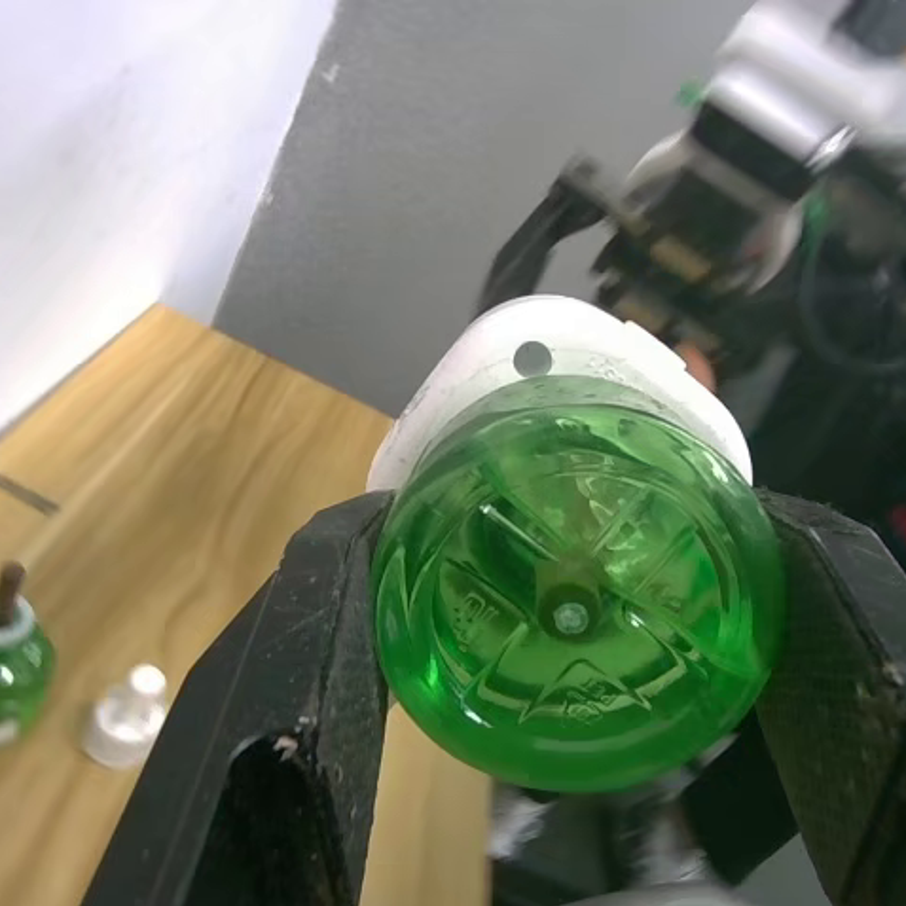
After rotating the image 180 degrees, is the green bottle at pixel (580, 588) on the left or right of the white cap at pixel (126, 721)?
a. left b. right
a.
If a divider is placed between the white cap at pixel (126, 721) and the green bottle at pixel (580, 588), on which side of it in the image does the white cap at pixel (126, 721) end up, right or left?
a. right b. left
b.
